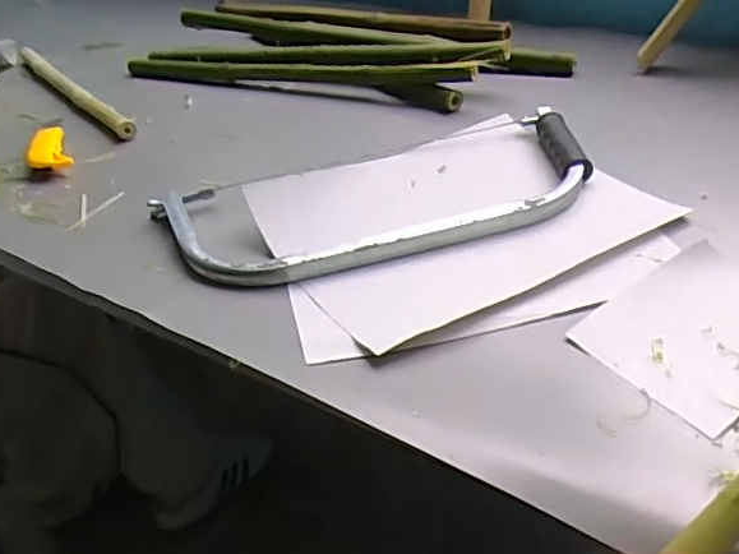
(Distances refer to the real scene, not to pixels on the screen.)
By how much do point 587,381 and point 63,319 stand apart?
0.722 meters

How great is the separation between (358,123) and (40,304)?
1.507 feet

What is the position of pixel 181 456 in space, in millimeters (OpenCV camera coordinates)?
(-287, 275, 1131)

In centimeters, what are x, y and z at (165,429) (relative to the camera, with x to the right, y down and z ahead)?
(-30.3, 22.7, 110.0)

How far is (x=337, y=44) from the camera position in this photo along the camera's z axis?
2.837 ft

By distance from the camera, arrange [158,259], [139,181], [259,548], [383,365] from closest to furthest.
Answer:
[383,365]
[158,259]
[139,181]
[259,548]

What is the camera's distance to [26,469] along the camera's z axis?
1.179 meters

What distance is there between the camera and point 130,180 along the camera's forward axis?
679 millimetres

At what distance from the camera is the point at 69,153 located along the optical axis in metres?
0.722

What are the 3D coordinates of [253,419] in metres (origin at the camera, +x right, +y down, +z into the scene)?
(-0.192, 0.237, 1.219)

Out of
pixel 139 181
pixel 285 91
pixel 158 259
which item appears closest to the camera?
pixel 158 259

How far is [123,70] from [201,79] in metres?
0.115

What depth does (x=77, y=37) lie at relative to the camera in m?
1.038

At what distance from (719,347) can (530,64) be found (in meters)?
0.427

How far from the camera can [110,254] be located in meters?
0.587

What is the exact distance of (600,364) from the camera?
423 mm

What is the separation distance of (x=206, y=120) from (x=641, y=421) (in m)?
0.565

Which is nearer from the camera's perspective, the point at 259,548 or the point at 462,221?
the point at 462,221

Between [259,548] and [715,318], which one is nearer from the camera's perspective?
[715,318]

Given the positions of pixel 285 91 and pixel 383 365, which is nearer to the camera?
pixel 383 365

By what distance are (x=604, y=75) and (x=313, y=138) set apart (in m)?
0.314

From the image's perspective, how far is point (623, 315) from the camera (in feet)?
1.482

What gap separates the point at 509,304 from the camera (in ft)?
1.555
